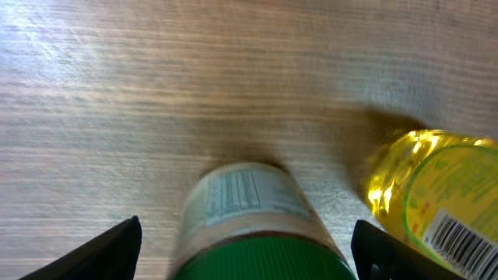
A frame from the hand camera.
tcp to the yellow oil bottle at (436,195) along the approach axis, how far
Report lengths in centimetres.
1.2
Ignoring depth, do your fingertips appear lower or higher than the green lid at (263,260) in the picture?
higher
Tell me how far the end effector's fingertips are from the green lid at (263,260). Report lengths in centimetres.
2.5
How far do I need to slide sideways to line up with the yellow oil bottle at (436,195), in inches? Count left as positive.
-3.1
